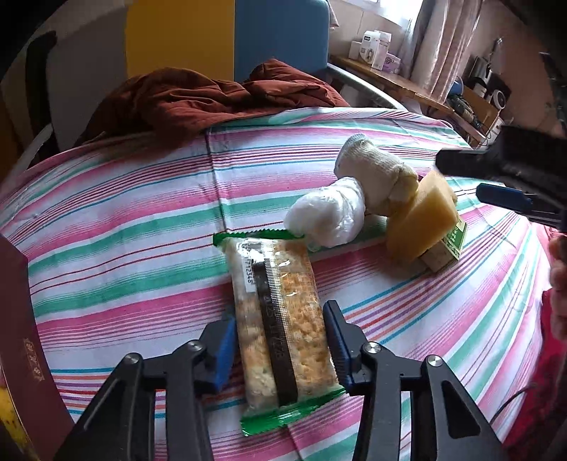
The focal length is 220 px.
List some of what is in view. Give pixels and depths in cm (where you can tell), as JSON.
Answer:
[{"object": "rice-crisp snack bar", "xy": [279, 319], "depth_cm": 10.0}, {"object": "rust-red blanket", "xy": [198, 99], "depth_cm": 18.5}, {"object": "maroon box", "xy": [21, 336]}, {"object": "yellow sponge", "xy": [418, 220], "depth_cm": 13.1}, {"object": "cluttered wooden shelf", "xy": [389, 82], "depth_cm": 58.9}, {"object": "striped cloth", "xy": [124, 212], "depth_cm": 14.9}]

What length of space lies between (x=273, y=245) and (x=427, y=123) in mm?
532

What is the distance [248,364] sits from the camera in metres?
0.09

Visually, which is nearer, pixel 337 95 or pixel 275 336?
pixel 275 336

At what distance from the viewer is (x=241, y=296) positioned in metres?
0.10

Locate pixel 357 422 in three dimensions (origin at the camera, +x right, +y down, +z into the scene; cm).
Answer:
(4.5, 10.3, 9.2)

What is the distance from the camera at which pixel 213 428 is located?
8.3cm

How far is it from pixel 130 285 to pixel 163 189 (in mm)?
90

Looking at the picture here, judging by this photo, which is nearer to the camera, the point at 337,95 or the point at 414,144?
the point at 414,144

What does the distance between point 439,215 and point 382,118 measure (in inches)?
12.61

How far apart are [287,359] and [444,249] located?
149 millimetres

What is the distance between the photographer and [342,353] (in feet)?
0.25

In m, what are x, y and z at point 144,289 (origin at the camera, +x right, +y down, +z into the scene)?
(-0.090, 0.027, 0.119)

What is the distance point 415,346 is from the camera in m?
0.12

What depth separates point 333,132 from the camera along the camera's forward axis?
10.29 inches

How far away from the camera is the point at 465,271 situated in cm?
16.8

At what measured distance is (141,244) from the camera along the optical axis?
13.6 centimetres

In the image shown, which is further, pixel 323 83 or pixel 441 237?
pixel 323 83
